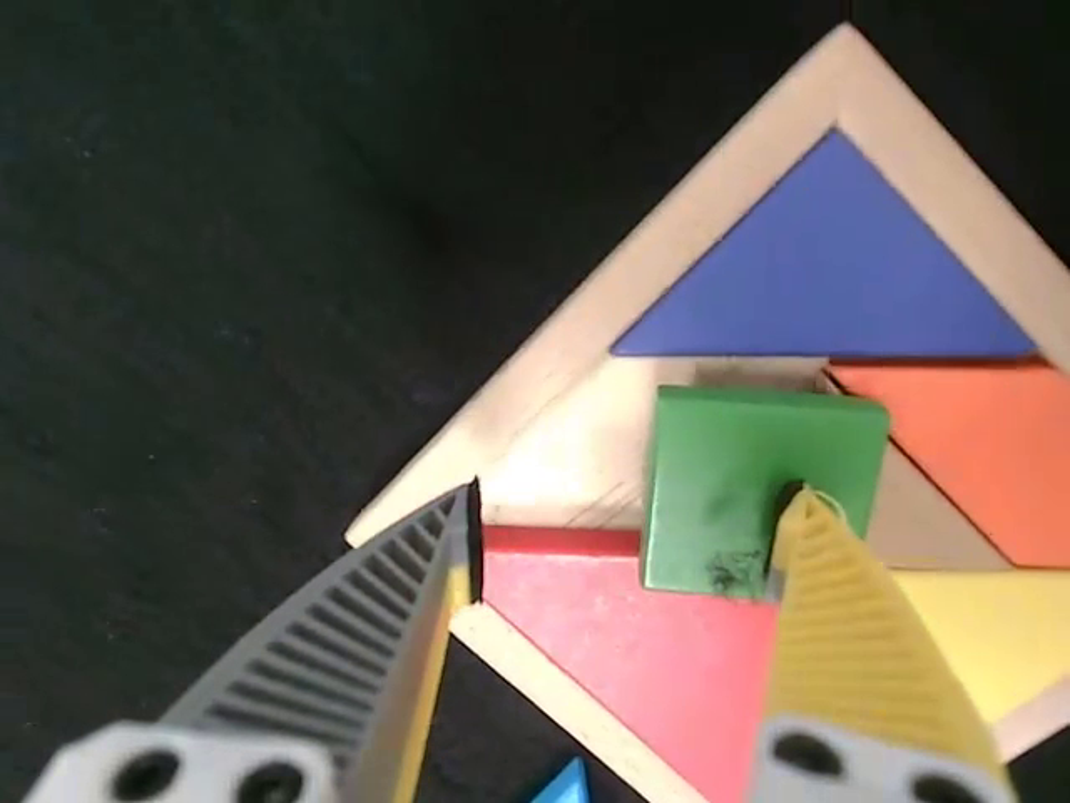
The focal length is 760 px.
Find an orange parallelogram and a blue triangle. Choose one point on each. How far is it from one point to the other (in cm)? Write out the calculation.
Orange parallelogram: pixel (970, 445), depth ≈ 12.5 cm
Blue triangle: pixel (830, 268), depth ≈ 11.9 cm
Gap across the image ≈ 3.8 cm
Depth gap = 12.5 - 11.9 = 0.6 cm
Straight-line distance = sqrt(gap across the image^2 + depth gap^2) = sqrt(3.8^2 + 0.6^2) = 3.8 cm
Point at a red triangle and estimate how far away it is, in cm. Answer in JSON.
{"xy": [636, 659], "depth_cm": 14.8}
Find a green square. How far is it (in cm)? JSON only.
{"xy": [753, 485], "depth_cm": 12.4}
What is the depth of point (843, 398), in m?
0.121
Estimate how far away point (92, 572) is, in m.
0.161
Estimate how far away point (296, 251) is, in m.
0.133
